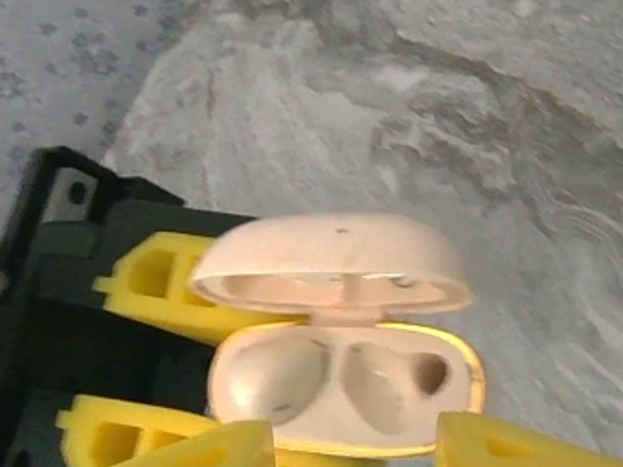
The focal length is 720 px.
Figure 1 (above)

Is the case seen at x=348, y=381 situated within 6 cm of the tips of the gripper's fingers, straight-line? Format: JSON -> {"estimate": true}
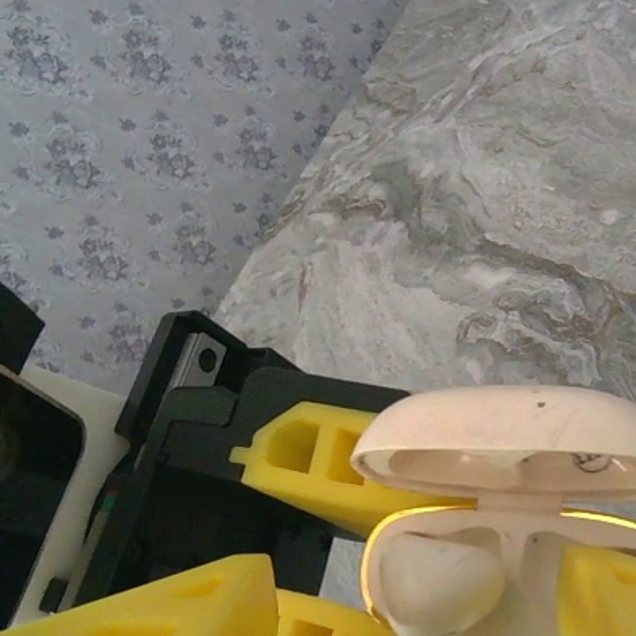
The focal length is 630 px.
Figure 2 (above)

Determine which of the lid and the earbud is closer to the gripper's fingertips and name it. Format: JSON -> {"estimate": "earbud"}
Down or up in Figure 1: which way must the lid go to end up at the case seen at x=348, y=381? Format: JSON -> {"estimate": "down"}
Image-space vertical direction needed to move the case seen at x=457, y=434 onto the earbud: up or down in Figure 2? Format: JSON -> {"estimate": "down"}
